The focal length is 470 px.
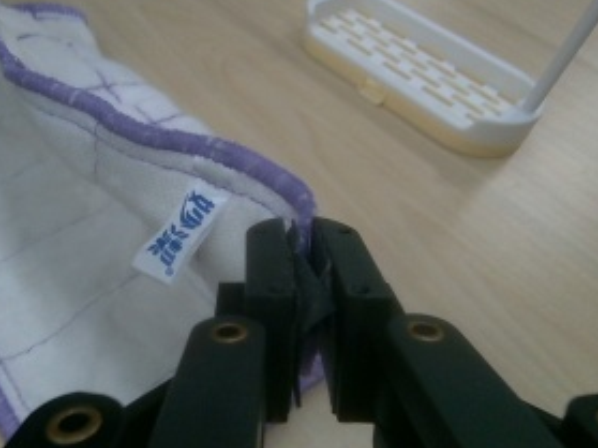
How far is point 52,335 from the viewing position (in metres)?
0.174

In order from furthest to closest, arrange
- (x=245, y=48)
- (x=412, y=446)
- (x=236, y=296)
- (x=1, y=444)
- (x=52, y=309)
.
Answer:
1. (x=245, y=48)
2. (x=52, y=309)
3. (x=1, y=444)
4. (x=236, y=296)
5. (x=412, y=446)

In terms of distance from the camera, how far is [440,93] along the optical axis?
292 mm

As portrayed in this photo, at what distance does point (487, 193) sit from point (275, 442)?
0.567ft

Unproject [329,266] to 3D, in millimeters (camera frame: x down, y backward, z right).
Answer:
(8, -89, 5)

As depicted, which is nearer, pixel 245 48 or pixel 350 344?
pixel 350 344

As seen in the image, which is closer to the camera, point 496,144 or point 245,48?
point 496,144

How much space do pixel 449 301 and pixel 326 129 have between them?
11.9 centimetres

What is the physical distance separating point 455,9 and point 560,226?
22.0cm

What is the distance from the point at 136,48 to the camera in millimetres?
299

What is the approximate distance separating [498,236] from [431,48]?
5.74 inches

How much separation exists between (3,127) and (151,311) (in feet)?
0.459

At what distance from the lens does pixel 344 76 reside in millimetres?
305

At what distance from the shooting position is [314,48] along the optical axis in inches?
12.35

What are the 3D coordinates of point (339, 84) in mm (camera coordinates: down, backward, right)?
(-90, -304, 25)

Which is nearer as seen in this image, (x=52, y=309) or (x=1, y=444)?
(x=1, y=444)

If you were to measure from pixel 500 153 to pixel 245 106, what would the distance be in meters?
0.149

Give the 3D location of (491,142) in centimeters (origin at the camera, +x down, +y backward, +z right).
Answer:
(-4.5, -26.9, 10.6)

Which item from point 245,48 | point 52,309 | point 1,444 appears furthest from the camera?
point 245,48

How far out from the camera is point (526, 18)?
1.296 ft

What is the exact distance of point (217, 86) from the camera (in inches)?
11.23

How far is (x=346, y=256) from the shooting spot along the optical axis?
0.088 metres

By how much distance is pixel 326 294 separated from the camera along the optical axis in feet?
0.282
